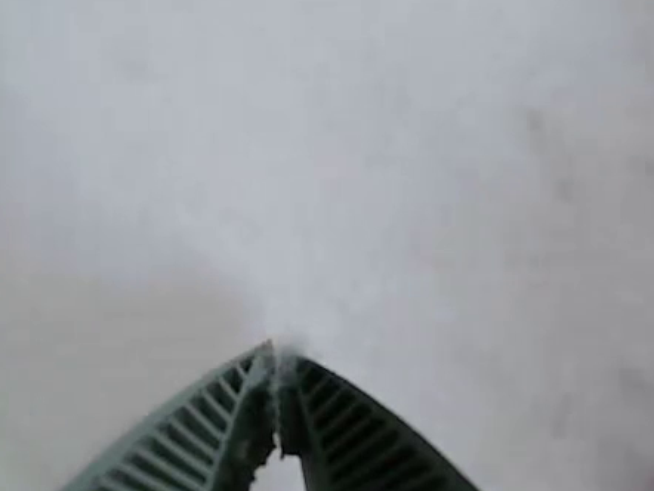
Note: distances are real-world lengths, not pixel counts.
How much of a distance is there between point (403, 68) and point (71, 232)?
0.079 metres

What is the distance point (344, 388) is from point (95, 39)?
0.294 feet

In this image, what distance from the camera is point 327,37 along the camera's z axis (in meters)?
0.139

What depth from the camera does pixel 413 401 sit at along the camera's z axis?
0.469 ft

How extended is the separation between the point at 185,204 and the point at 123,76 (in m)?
0.030

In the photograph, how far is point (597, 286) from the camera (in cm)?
14.0

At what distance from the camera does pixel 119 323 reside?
5.68 inches

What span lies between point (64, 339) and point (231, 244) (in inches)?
1.67

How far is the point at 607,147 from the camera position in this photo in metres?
0.138

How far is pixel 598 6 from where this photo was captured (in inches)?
5.38

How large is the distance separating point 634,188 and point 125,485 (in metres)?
0.111

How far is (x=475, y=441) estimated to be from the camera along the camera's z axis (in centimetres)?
14.3

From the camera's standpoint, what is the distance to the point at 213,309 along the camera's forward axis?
0.143 meters

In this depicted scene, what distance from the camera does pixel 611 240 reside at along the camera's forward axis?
13.9 centimetres

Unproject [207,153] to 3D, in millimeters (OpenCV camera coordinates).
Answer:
(-25, -20, 141)

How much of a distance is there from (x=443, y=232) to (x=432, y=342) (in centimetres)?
2.3

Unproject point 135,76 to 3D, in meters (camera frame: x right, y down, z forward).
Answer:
(-0.041, -0.036, 0.141)

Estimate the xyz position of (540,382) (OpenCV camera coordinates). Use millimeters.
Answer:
(45, 29, 142)
